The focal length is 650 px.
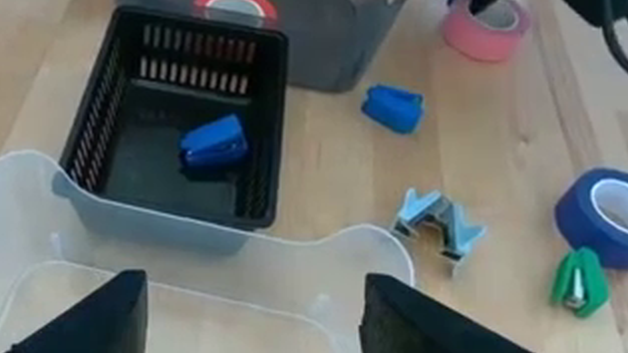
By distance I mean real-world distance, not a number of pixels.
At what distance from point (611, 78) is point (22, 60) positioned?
0.457 metres

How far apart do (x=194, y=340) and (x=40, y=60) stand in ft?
0.766

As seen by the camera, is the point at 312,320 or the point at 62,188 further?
the point at 312,320

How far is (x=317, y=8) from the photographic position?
0.539 m

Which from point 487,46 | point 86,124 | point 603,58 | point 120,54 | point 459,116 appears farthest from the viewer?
point 603,58

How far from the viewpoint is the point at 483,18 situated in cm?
54.4

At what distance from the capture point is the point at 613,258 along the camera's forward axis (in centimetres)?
42.6

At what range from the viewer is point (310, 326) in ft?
1.161

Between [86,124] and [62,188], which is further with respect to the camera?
[86,124]

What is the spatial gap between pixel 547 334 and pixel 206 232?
0.205 metres

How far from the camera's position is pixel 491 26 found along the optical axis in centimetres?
52.6

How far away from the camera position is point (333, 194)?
0.416 m

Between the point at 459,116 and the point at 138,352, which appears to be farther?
the point at 459,116

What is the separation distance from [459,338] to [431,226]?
0.332 metres

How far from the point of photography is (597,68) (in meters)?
0.570

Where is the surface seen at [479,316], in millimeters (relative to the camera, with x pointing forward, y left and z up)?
(386, -91, -79)

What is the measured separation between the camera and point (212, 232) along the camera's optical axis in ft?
1.033

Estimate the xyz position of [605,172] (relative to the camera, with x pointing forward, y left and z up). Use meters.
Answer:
(0.453, -0.182, 0.002)

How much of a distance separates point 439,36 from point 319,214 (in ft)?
0.729

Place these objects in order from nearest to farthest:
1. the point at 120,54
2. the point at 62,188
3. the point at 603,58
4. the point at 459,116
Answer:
the point at 62,188 → the point at 120,54 → the point at 459,116 → the point at 603,58

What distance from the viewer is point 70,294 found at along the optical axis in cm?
32.6

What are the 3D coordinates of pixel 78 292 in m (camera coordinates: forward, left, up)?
(0.328, 0.125, -0.062)

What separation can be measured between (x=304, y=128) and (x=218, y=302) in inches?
5.87
